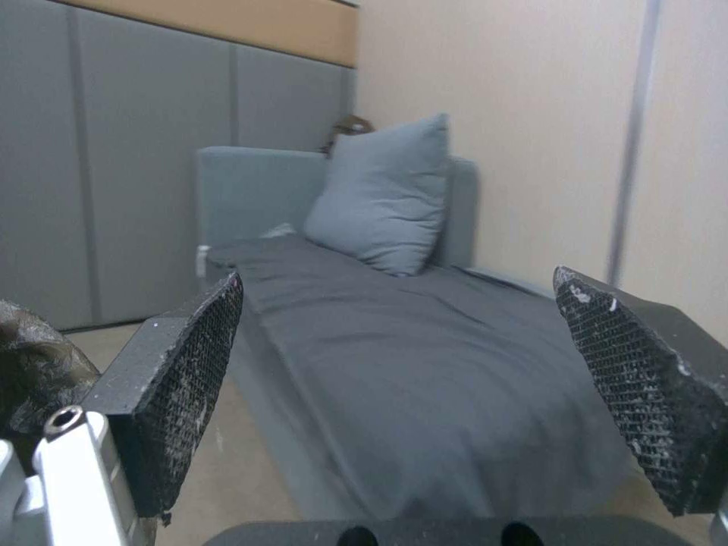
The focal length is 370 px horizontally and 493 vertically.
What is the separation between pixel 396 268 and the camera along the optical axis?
1172 millimetres

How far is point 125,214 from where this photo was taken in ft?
4.67

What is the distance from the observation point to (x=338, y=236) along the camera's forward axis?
124.5 centimetres

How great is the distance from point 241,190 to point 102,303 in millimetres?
621

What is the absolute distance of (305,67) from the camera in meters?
1.76

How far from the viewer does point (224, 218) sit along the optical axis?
1.51 m

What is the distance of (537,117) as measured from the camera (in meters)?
0.99

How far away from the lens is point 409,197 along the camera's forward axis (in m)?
1.20

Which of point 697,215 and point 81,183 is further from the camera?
point 81,183

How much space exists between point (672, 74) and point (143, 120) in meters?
1.64

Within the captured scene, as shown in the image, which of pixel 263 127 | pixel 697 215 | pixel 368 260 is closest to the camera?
pixel 697 215

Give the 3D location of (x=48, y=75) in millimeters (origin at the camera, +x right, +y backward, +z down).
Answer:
(-1043, -1210, -495)

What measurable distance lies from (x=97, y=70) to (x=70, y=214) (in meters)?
0.39

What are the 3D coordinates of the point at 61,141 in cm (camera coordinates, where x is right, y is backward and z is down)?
(-104.4, -126.1, -34.6)

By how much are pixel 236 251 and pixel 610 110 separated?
1.14 meters

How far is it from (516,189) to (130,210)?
4.583ft

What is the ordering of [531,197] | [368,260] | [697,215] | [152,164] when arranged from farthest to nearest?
1. [152,164]
2. [368,260]
3. [531,197]
4. [697,215]

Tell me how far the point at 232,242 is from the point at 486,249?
93.4 centimetres

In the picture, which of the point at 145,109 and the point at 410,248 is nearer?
the point at 410,248

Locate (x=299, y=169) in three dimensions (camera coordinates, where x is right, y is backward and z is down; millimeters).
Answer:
(-253, -1423, -305)

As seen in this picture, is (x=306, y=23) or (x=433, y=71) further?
(x=306, y=23)

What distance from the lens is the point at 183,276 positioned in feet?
5.25

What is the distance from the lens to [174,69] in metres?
1.46
